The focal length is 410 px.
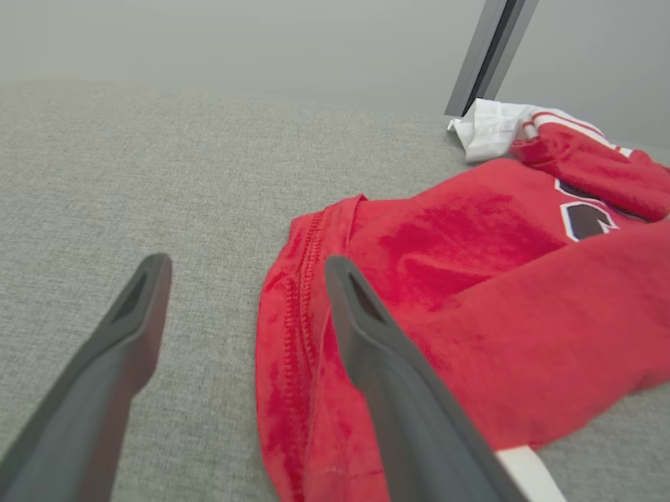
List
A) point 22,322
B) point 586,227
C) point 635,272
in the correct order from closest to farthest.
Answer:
point 22,322 < point 635,272 < point 586,227

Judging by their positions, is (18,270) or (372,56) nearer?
(18,270)

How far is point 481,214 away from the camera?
8.21 inches

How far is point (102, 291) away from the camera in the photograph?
0.164 meters

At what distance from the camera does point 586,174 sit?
0.248 m

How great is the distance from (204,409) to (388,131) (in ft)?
0.893

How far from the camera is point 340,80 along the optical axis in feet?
2.200

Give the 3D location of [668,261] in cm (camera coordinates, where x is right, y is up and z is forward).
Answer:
(13.6, -0.4, 18.8)

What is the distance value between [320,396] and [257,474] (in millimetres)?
31

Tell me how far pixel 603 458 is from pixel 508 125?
209 millimetres

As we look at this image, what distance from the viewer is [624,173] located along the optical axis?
10.36 inches

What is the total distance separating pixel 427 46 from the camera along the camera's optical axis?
0.644 metres

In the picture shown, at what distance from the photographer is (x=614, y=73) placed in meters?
0.683

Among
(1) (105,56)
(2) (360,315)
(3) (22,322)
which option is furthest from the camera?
(1) (105,56)

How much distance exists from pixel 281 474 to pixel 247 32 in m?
0.649

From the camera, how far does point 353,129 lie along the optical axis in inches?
13.25

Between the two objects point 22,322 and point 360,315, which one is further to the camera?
point 22,322

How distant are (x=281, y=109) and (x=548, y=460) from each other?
0.309m

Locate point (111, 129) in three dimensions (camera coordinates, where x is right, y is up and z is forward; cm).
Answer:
(-16.7, 9.2, 28.0)

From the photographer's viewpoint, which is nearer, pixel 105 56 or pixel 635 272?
pixel 635 272

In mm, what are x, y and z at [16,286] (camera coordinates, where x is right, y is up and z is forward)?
(-139, -16, 157)

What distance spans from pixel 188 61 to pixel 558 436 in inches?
27.21

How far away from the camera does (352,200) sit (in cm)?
21.4
